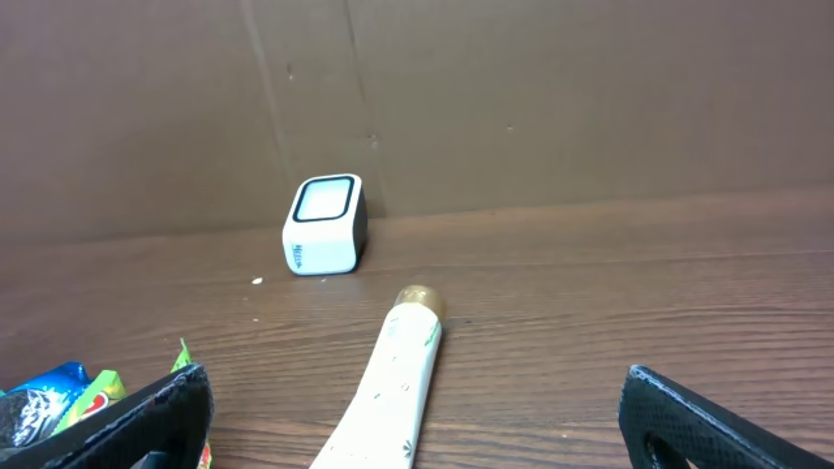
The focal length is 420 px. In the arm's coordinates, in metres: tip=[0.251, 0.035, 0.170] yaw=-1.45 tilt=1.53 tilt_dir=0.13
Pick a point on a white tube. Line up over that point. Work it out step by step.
White tube: pixel (395, 383)
Where the gripper would land: below the picture
Offset right in the picture ≈ -0.037 m
Offset up in the picture ≈ 0.151 m
Picture right, in the arm's axes = (cos(yaw), sin(yaw)) = (cos(-1.45), sin(-1.45)) = (0.121, -0.993)
Picture up, in the arm's axes = (-sin(yaw), cos(yaw)) = (0.993, 0.121)
Move = offset right × picture right + offset up × picture up = -0.037 × (0.121, -0.993) + 0.151 × (0.993, 0.121) = (0.145, 0.055) m
Goal = tip + move = (0.251, 0.035) + (0.145, 0.055) = (0.396, 0.090) m
Distance to move = √(0.145² + 0.055²) = 0.155 m
Lined up before the move (within 0.02 m)? 0.155 ≥ 0.02, so no
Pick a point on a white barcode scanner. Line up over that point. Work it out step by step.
White barcode scanner: pixel (323, 224)
Where the gripper would land: below the picture
Offset right in the picture ≈ -0.132 m
Offset up in the picture ≈ 0.385 m
Picture right, in the arm's axes = (cos(yaw), sin(yaw)) = (cos(-1.45), sin(-1.45)) = (0.121, -0.993)
Picture up, in the arm's axes = (-sin(yaw), cos(yaw)) = (0.993, 0.121)
Move = offset right × picture right + offset up × picture up = -0.132 × (0.121, -0.993) + 0.385 × (0.993, 0.121) = (0.366, 0.178) m
Goal = tip + move = (0.251, 0.035) + (0.366, 0.178) = (0.617, 0.213) m
Distance to move = √(0.366² + 0.178²) = 0.407 m
Lined up before the move (within 0.02 m)? 0.407 ≥ 0.02, so no
